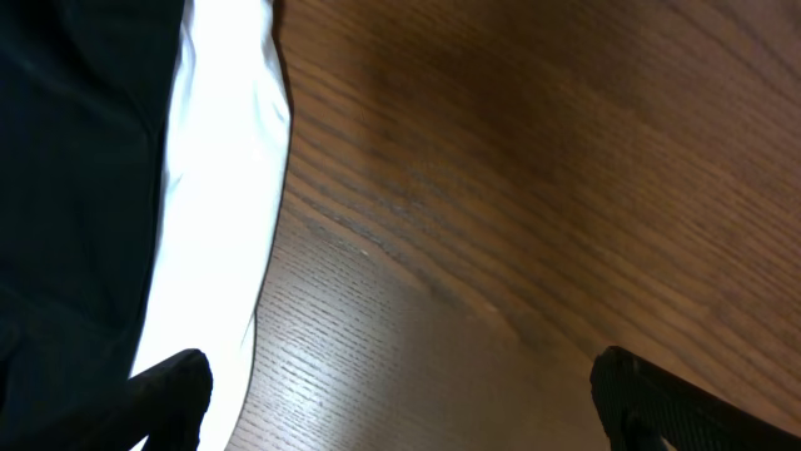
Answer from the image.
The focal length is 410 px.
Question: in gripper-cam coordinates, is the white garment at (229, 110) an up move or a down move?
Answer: up

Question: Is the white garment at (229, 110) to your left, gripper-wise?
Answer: Yes.

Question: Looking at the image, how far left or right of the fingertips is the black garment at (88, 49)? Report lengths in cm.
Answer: 15.1 left

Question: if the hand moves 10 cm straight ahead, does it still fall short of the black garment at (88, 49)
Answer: Yes.

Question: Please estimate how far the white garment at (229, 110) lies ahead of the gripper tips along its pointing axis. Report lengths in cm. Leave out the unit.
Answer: 14.3

